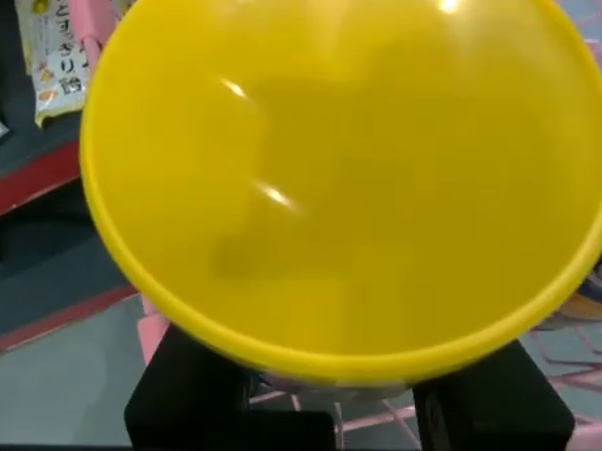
The spot at (1,63) vs the spot at (39,404): is the first one nearer the camera? True or false?
Answer:
true
Can you tell how far the spot at (67,37) is from the camera? (in inches)
Answer:
18.2 inches
Camera distance of the spot at (79,360)? (in inches)
Answer:
37.2 inches
what depth is the spot at (79,256) at
(in inches)
Answer:
34.7 inches
Which is the more distant of the spot at (49,209) and the spot at (54,55)?
Answer:
the spot at (49,209)
Straight-line distance, the spot at (49,209) to the spot at (39,404)? (in inches)
Answer:
17.6 inches
Estimate, in the real 3D scene, the distance from the spot at (79,360) to the spot at (79,256). (in inches)
Answer:
9.7 inches
